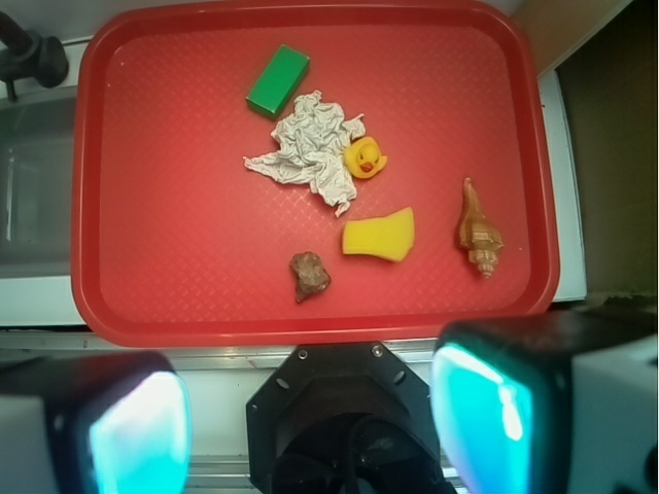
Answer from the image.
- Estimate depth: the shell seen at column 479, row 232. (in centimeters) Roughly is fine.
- 28 cm
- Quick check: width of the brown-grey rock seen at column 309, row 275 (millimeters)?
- 26 mm
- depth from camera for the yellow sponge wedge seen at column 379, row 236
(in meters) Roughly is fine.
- 0.29 m
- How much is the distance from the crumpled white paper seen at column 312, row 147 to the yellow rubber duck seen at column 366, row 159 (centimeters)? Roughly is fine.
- 5 cm
